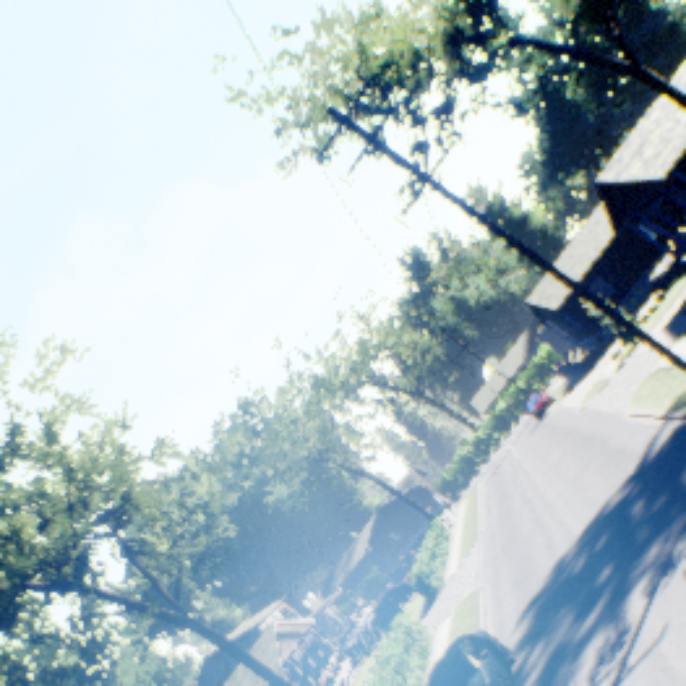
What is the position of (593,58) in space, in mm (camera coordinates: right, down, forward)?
(8146, -8808, 30623)

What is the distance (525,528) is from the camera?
34.6 metres

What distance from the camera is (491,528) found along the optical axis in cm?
4514

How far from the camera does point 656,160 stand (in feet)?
120

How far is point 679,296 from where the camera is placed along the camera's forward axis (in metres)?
45.2

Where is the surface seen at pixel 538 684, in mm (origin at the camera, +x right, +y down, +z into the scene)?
(4295, 7521, 17291)

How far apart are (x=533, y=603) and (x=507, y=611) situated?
2.64 meters

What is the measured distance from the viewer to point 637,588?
16367 mm

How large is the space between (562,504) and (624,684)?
1815 centimetres

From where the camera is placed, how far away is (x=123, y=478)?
27.0 m

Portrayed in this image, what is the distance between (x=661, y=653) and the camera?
42.4ft

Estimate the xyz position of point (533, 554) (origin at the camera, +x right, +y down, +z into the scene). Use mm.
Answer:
(6718, 7628, 28898)

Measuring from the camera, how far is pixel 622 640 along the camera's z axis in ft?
48.8

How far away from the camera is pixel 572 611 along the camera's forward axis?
1920cm
